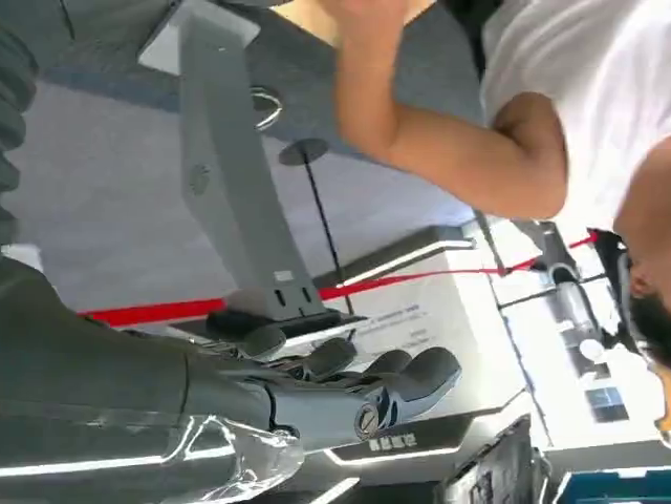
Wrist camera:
How far does the camera sit from pixel x=326, y=111?
Options: 2.13 metres | 0.98 metres | 3.14 metres | 1.44 metres
=> 2.13 metres
Looking at this photo, what's the depth of pixel x=260, y=264?
Options: 0.58 metres | 1.16 metres
=> 1.16 metres
Need depth of pixel x=288, y=274 from the camera.
Options: 1.21 metres | 2.60 metres
=> 1.21 metres
distance camera pixel x=180, y=43
Options: 1.38 metres | 0.85 metres
=> 1.38 metres
Guess how far pixel x=198, y=166 is from the lens.
Options: 1.29 metres | 0.76 metres
=> 1.29 metres
How far off is pixel x=225, y=60 from whoever took this picture?
Options: 1.43 metres | 3.06 metres
=> 1.43 metres
